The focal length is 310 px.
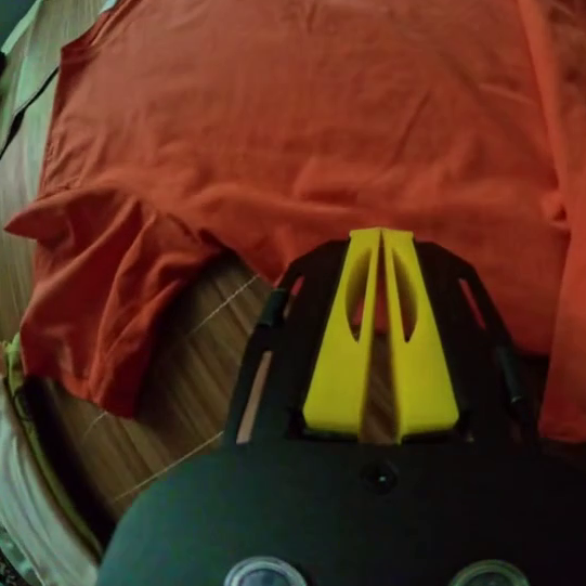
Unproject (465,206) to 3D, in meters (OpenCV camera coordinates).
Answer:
(0.128, -0.064, 0.197)

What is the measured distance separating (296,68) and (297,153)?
0.332 feet

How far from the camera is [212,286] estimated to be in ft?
0.94

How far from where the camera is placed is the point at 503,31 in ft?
0.59

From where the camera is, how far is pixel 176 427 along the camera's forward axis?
30.3 cm

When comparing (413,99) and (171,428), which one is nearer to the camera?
(413,99)

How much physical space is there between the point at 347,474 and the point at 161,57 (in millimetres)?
489

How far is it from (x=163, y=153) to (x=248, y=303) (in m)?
0.20

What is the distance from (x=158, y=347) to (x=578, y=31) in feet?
1.74

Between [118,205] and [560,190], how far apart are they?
16.97 inches

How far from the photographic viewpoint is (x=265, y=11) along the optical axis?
0.28 metres

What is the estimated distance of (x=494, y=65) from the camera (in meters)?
0.19

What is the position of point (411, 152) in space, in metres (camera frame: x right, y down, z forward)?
(0.093, -0.115, 0.217)

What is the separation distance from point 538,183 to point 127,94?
508mm

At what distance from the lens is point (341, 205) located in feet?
0.78

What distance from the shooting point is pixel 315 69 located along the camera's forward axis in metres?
0.25

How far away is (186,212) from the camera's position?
0.27 meters

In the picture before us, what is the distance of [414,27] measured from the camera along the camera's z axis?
214 millimetres

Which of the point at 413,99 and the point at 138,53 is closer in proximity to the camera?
the point at 413,99

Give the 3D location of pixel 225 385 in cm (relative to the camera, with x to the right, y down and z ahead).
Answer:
(-6.3, 8.4, 28.0)
